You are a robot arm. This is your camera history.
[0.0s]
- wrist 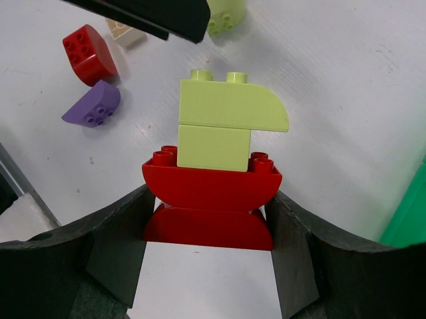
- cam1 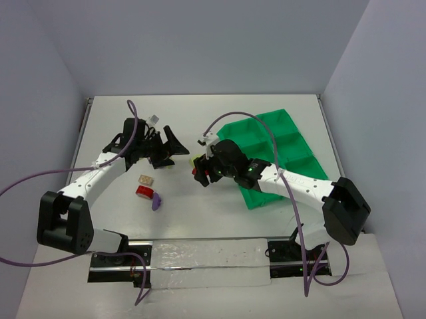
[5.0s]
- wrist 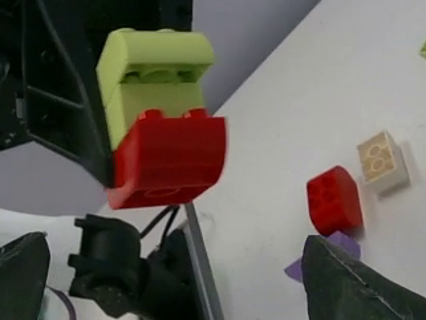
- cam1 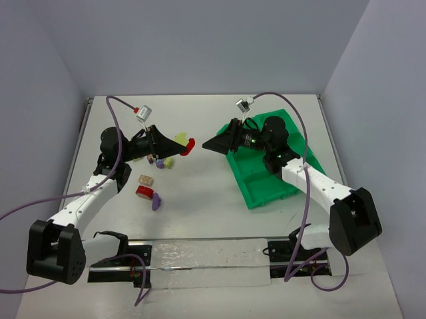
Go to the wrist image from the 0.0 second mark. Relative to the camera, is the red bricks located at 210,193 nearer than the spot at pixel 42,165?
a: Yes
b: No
a
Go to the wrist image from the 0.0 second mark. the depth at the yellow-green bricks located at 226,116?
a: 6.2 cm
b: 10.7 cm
b
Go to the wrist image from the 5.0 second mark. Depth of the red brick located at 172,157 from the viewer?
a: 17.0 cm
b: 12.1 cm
a
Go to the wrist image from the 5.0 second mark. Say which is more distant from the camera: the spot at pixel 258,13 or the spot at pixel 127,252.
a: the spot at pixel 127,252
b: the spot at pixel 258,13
b
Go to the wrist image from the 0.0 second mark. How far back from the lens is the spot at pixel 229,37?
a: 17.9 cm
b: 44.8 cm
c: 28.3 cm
c
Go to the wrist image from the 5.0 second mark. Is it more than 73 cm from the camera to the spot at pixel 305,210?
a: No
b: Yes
a
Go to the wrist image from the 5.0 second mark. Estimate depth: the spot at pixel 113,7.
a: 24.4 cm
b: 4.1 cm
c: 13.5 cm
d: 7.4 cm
a
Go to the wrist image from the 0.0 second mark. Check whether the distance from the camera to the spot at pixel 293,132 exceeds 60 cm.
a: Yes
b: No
b
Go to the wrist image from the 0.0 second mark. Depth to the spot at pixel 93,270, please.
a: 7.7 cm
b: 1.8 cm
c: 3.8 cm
a
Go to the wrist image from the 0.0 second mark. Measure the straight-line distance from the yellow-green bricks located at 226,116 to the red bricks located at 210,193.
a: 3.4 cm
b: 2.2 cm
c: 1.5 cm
a
